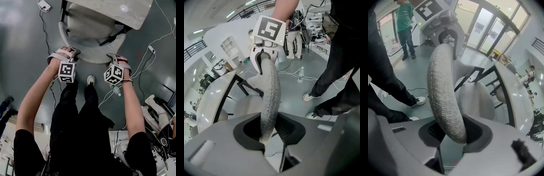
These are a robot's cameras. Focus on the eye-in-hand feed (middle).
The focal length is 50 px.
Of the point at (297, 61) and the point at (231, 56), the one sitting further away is the point at (231, 56).
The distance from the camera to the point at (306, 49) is 1.61 m.
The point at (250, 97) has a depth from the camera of 0.50 m.
